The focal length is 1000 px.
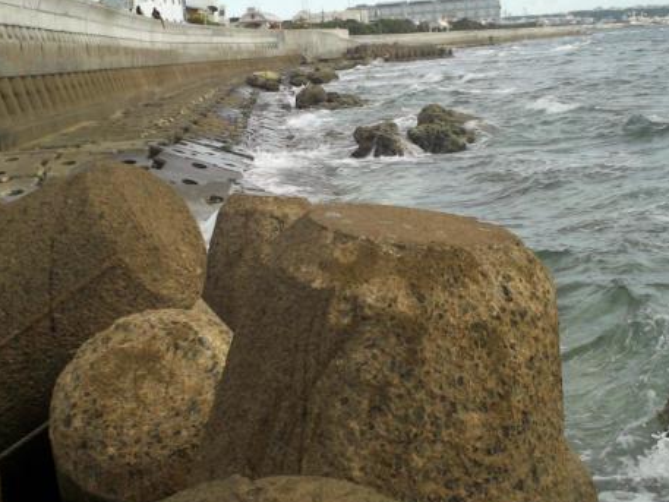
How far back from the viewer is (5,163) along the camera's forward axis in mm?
10236

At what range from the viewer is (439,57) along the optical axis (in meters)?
75.4

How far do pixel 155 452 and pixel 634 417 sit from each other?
3.85 metres

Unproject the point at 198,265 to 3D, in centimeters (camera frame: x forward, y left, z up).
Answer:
(319, 43, -5)

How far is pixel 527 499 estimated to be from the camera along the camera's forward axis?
2.14 metres

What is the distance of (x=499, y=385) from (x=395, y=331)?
25 cm

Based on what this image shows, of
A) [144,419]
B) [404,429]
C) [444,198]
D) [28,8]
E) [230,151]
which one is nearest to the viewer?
[404,429]

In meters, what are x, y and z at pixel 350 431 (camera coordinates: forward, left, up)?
(2.03, -0.03, -0.36)

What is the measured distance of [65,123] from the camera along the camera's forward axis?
48.1 feet

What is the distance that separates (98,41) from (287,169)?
10.9 meters

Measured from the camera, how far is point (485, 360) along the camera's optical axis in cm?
209

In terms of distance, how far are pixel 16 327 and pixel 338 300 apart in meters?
1.19

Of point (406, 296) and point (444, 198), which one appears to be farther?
point (444, 198)

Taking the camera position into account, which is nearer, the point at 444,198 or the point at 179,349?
the point at 179,349

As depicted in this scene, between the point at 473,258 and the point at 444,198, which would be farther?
the point at 444,198

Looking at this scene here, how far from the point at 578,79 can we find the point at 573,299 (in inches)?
1180

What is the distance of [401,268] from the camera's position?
2086mm

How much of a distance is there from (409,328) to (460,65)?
5955cm

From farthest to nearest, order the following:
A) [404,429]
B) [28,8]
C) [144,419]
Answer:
[28,8]
[144,419]
[404,429]

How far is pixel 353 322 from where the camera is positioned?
206 cm

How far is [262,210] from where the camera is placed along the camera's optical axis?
12.8ft

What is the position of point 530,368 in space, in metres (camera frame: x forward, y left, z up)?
(2.17, -0.42, -0.25)

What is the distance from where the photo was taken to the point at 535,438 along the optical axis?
2177 millimetres
